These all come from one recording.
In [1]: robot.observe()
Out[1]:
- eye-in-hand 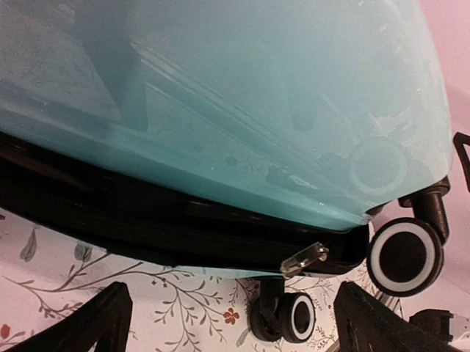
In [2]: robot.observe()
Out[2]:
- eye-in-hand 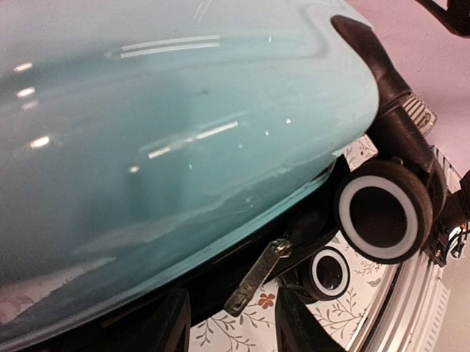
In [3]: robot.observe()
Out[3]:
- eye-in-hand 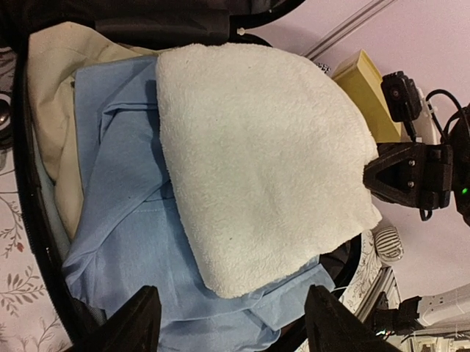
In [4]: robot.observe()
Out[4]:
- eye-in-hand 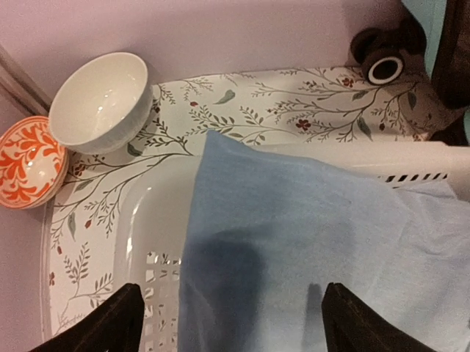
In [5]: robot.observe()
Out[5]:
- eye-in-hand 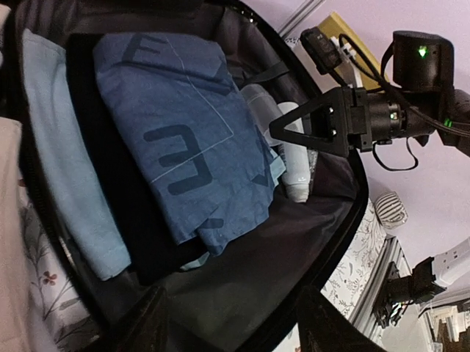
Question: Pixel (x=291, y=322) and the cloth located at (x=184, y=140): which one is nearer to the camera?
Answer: pixel (x=291, y=322)

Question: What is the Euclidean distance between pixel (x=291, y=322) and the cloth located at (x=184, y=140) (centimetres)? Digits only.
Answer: 17.0

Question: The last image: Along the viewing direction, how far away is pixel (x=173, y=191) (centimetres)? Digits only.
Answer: 18.4

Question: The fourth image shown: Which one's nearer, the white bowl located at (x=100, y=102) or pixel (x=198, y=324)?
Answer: pixel (x=198, y=324)

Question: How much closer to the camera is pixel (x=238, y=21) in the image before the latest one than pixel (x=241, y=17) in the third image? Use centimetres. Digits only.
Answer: 11.3

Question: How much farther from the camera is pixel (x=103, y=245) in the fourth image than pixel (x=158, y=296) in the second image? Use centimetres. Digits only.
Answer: 11.7

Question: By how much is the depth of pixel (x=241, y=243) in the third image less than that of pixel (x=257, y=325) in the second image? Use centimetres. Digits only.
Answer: 5.5

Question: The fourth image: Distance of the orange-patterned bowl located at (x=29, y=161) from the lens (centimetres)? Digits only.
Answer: 25.1

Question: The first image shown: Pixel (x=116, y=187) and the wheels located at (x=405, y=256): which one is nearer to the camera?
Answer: pixel (x=116, y=187)

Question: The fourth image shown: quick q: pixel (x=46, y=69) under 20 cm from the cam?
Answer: No

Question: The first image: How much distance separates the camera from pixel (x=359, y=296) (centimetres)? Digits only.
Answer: 7.6

